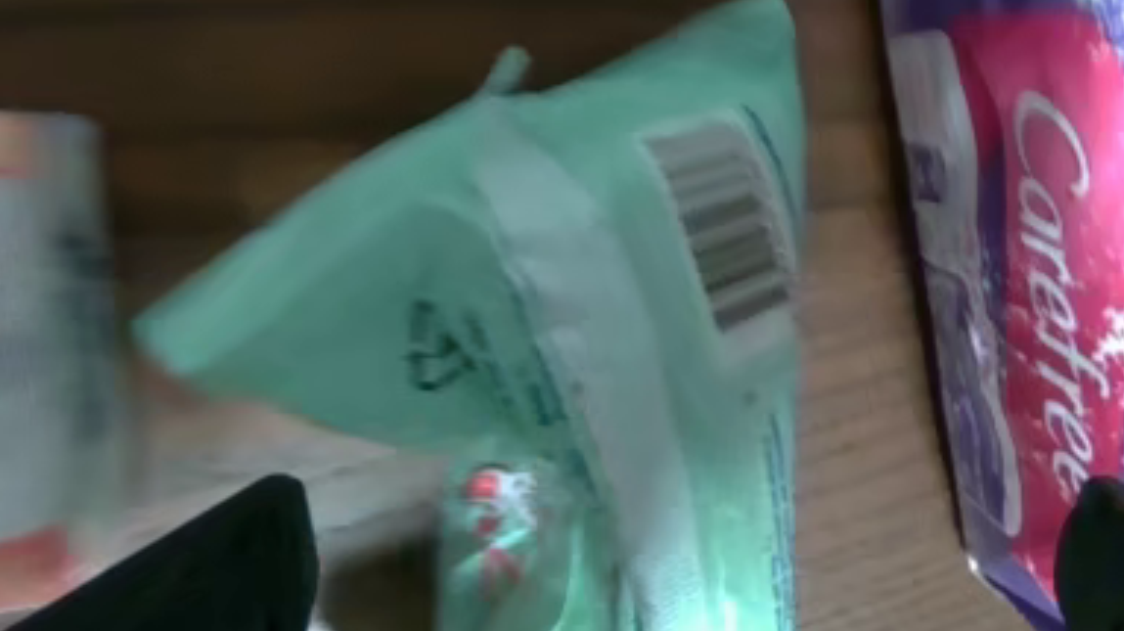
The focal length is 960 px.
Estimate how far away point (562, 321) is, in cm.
9.7
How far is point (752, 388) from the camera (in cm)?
10.8
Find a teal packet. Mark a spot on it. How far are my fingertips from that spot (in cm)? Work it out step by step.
Where the fingertips would meet: at (674, 529), depth: about 9.5 cm
Teal packet: at (512, 303), depth: about 9.6 cm
Ahead = object depth - fingertip depth = 9.6 - 9.5 = 0.1 cm
Right of the fingertips: about -1.6 cm
Down from the fingertips: about -2.2 cm
Distance = sqrt(ahead^2 + right^2 + down^2) = sqrt(0.1^2 + (-1.6)^2 + (-2.2)^2) = 2.7 cm
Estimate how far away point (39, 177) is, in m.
0.093
